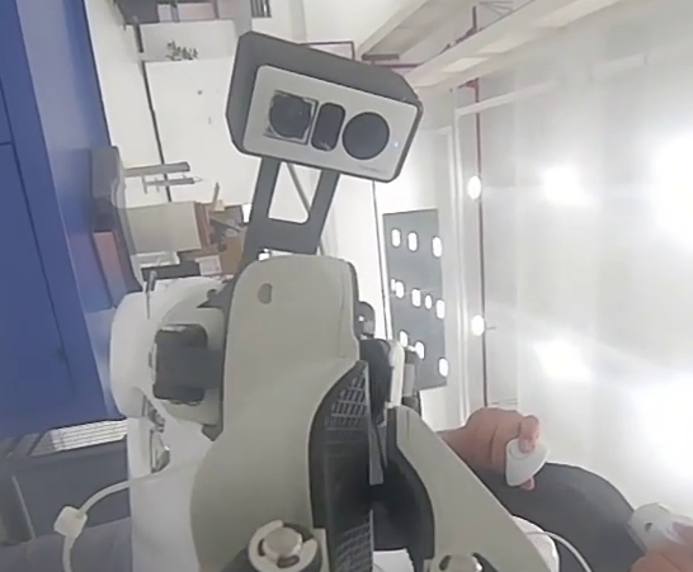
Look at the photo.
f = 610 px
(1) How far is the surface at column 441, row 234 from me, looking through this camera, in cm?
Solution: Maybe 805.3 cm.
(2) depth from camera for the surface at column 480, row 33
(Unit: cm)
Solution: 720.0 cm from the camera.
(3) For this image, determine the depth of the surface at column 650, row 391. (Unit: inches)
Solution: Depth: 222.8 in.
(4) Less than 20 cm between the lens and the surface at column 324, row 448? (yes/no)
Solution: yes
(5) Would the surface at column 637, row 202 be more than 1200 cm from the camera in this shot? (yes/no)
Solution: no
